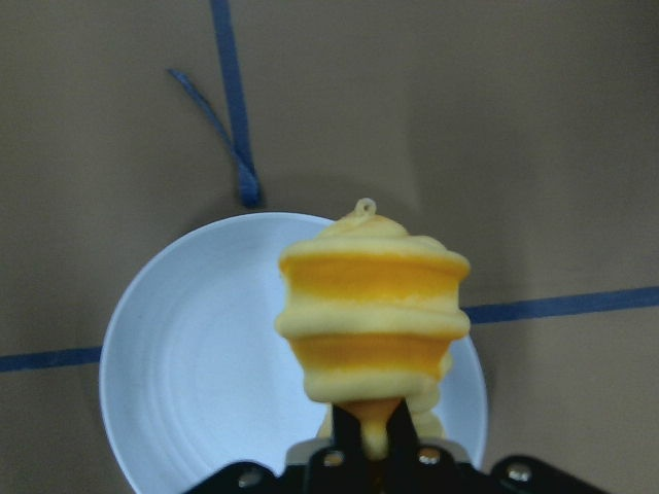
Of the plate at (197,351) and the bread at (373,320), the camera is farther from the plate.
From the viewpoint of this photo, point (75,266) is 27.9cm away.
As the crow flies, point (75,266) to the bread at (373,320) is 22.4cm.
